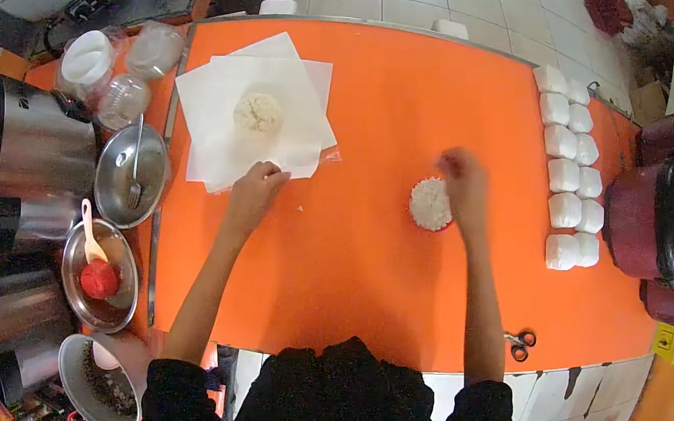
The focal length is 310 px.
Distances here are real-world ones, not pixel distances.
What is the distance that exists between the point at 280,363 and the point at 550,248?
0.556m

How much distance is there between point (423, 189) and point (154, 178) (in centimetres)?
51.2

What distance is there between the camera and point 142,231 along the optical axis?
21.39 inches

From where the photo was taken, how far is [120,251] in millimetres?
563

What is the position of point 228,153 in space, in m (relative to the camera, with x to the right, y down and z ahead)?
(-0.195, -0.107, 0.539)

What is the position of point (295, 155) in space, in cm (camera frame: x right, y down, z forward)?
(-7.1, -9.5, 53.5)

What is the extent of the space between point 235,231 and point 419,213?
290 millimetres

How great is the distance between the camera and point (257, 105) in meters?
0.512

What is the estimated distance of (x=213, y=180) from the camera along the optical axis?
0.535 metres

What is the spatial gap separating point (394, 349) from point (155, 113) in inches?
26.73

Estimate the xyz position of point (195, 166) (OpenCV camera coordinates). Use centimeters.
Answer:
(-26.3, -8.7, 54.0)

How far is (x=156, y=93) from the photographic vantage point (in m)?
0.550

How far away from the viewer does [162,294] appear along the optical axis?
0.540 metres

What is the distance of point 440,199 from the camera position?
49.9 cm

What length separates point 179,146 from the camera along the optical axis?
0.544 meters

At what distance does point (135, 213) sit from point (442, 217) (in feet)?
1.922

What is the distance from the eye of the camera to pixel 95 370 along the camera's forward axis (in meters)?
0.501
